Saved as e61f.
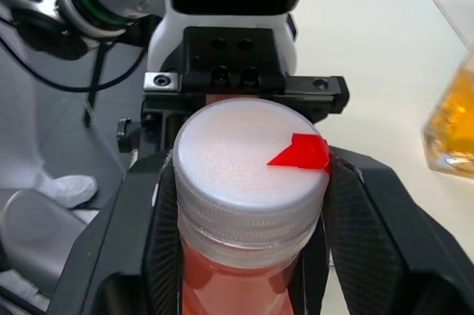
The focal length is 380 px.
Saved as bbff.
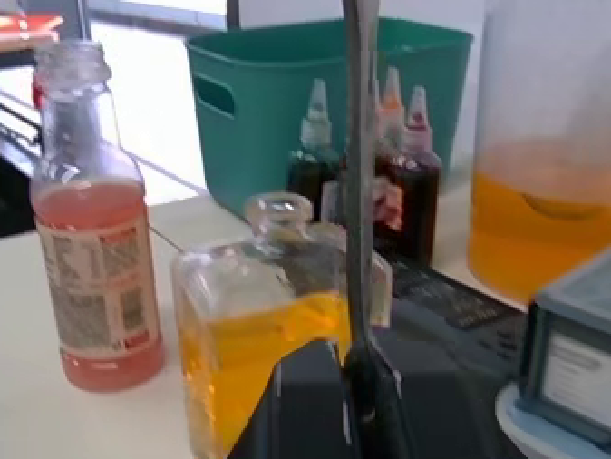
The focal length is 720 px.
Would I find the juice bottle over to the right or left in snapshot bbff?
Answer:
left
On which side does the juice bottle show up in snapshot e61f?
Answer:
right
